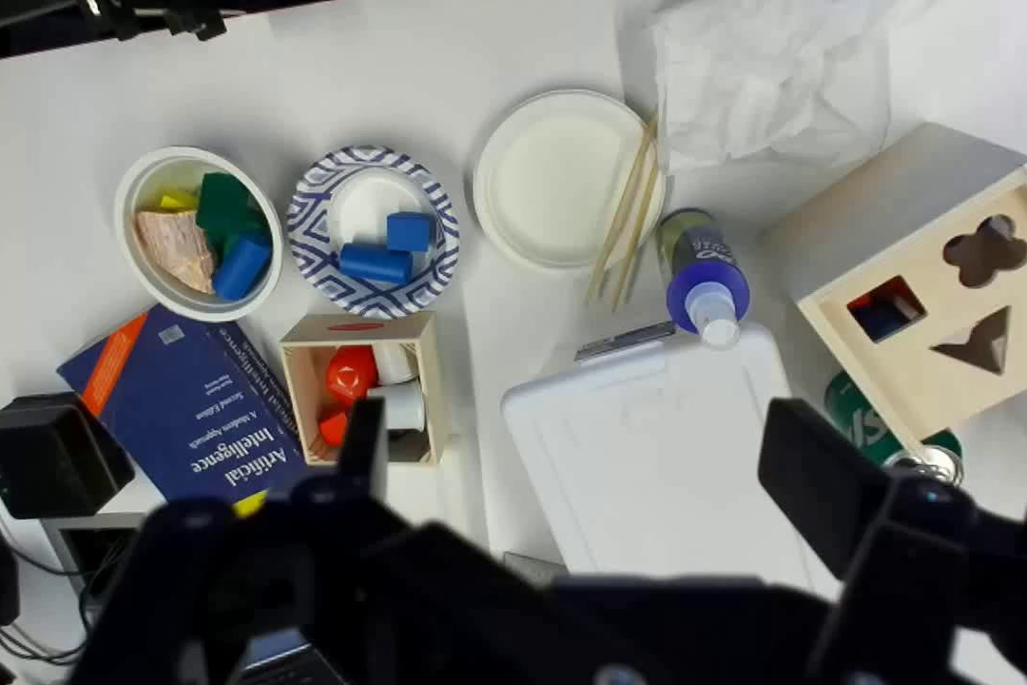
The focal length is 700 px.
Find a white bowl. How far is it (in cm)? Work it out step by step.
Pixel: (172, 169)
Edges: (131, 166), (264, 300)
Size in pixels = √((264 - 131)² + (300 - 166)²) = 189 px
Physical size ≈ 15.4 cm
Distance = focal length · physical size / size in pixels = 700 · 15.4 / 189 = 57.0 cm
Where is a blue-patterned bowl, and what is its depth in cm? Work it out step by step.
Pixel: (379, 301)
Edges: (304, 175), (445, 286)
Size in pixels = √((445 - 304)² + (286 - 175)²) = 179 px
Physical size ≈ 15.1 cm
Distance = focal length · physical size / size in pixels = 700 · 15.1 / 179 = 59.1 cm
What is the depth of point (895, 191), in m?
0.460
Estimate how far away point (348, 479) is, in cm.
12.1
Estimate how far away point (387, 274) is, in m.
0.611
